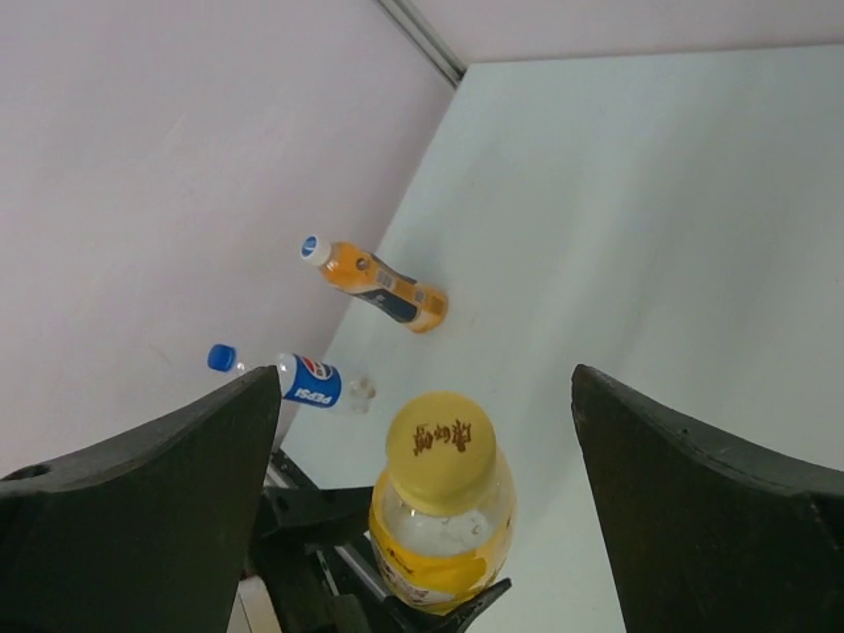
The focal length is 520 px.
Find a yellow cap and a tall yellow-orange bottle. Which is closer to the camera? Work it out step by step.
Yellow cap: pixel (441, 438), depth ≈ 13.6 cm
Tall yellow-orange bottle: pixel (417, 303), depth ≈ 65.7 cm
Comparison: 13.6 < 65.7
Closer: yellow cap
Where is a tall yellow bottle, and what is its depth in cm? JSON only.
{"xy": [443, 495], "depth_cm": 13.1}
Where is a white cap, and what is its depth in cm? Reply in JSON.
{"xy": [314, 251], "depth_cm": 55.6}
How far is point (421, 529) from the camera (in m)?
0.16
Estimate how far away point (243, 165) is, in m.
0.72
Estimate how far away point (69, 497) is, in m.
0.06
